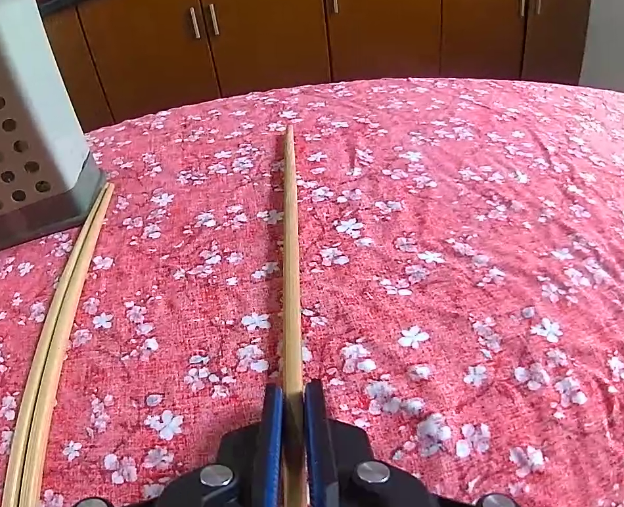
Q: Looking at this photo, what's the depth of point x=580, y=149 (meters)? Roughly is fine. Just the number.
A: 0.24
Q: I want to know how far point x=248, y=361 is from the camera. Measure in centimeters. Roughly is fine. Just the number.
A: 14
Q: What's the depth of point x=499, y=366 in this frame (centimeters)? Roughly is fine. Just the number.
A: 13
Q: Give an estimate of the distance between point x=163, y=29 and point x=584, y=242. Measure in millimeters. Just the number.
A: 1294
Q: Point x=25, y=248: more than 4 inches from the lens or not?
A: yes
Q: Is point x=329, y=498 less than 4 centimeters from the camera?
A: no
